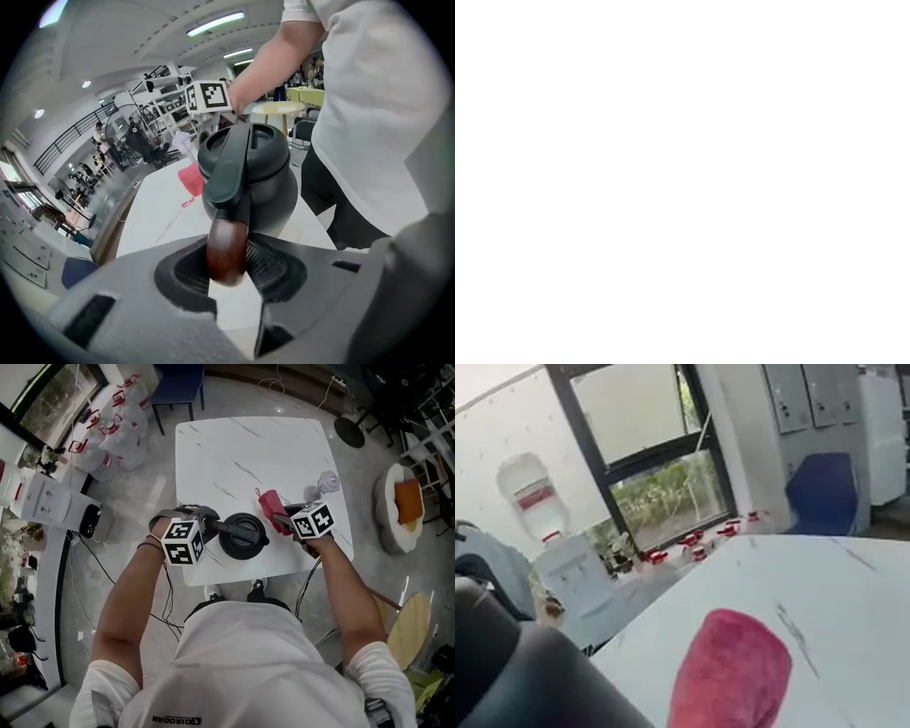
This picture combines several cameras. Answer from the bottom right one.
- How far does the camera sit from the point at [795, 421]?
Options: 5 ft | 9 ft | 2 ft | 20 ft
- 5 ft
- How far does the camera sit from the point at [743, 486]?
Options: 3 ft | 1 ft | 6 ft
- 6 ft
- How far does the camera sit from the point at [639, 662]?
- 1 ft
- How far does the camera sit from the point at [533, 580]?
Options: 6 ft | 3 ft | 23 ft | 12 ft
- 6 ft
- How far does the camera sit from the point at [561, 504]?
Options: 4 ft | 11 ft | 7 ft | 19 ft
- 4 ft
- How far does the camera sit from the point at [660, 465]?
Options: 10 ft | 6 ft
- 6 ft
